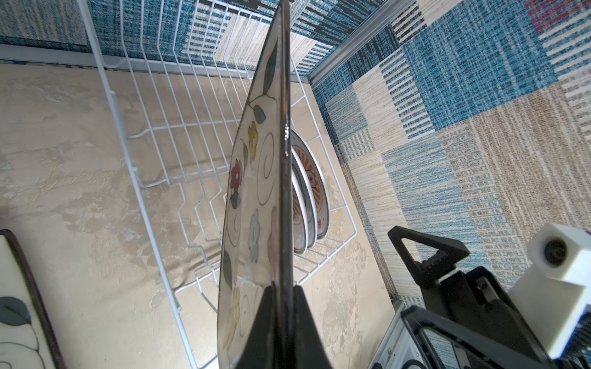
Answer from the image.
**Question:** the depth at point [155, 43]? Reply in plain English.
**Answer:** The estimated depth of point [155, 43] from the camera is 0.350 metres.

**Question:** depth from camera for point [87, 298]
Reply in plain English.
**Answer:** Judging by eye, point [87, 298] is 0.245 metres from the camera.

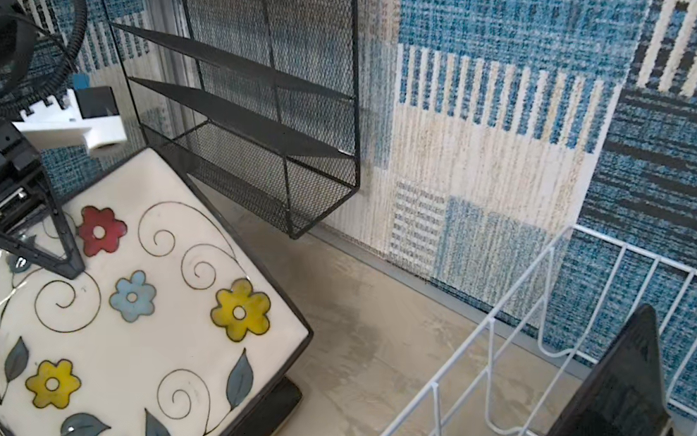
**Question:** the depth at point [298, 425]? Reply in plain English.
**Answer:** The estimated depth of point [298, 425] from the camera is 0.446 metres.

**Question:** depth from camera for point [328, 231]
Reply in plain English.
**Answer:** Judging by eye, point [328, 231] is 0.722 metres from the camera.

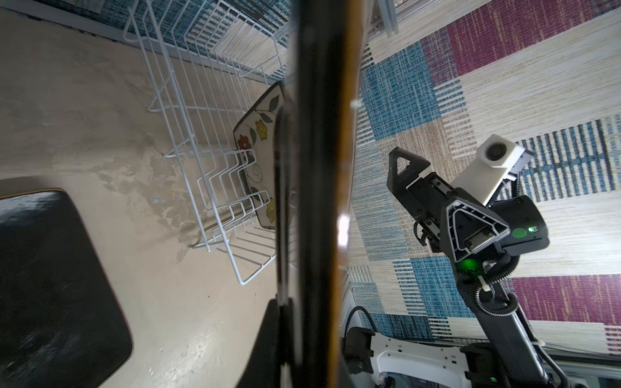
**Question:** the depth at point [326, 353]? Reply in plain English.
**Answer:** The estimated depth of point [326, 353] from the camera is 0.054 metres.

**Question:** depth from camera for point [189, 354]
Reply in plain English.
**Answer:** Judging by eye, point [189, 354] is 0.330 metres from the camera.

